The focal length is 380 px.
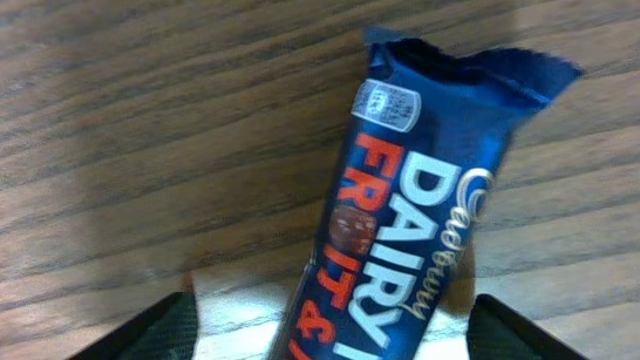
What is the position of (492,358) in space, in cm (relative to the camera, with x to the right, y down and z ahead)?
(3.7, 3.9, 8.1)

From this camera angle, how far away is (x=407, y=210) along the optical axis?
0.233 feet

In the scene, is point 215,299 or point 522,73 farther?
point 215,299

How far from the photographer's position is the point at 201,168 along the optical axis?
9.0cm

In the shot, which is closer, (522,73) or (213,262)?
(522,73)

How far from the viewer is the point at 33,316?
9.9 cm

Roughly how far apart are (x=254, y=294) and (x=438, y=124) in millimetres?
62

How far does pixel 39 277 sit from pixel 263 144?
0.07 m

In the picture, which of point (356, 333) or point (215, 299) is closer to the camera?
point (356, 333)

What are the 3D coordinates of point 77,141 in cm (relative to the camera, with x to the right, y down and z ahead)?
(-5.6, -0.9, 8.8)

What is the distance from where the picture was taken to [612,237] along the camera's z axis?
95mm

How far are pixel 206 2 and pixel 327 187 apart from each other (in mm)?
48

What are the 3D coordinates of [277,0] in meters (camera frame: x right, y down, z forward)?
(-0.009, -0.038, 0.081)

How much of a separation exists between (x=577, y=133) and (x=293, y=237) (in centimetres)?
7.2

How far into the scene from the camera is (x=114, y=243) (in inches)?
3.71

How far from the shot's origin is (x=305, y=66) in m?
0.08

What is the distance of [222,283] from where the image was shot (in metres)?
0.10

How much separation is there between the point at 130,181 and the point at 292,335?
0.05 meters

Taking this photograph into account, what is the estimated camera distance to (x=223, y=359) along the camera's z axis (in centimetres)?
10.3

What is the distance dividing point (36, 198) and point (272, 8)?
0.07m

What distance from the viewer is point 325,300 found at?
78mm
